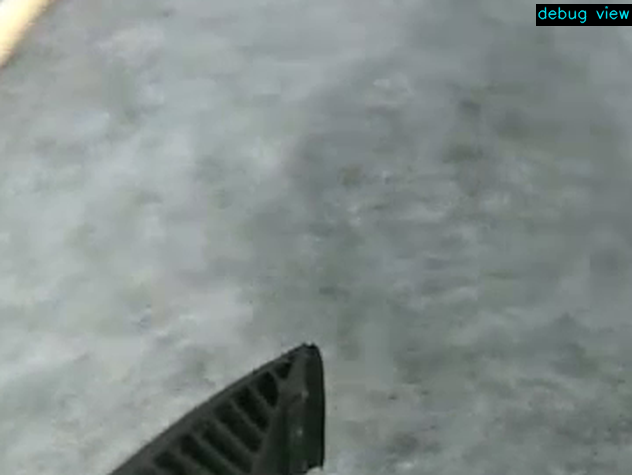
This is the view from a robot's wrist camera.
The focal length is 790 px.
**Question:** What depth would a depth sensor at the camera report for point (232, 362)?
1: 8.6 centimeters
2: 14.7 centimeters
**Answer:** 2

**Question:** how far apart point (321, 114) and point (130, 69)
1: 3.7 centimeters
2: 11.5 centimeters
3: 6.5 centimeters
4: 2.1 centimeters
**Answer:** 1

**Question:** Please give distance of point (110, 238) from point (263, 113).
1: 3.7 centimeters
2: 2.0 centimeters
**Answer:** 1

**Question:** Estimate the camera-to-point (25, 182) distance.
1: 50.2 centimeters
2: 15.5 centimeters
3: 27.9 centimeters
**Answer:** 2

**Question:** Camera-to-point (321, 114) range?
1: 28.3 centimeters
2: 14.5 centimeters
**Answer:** 2

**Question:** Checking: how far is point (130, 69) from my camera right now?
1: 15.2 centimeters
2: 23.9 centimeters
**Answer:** 1

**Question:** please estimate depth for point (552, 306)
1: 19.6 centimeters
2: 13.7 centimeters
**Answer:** 2

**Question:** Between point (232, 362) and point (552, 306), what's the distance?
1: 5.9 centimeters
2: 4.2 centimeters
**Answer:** 1

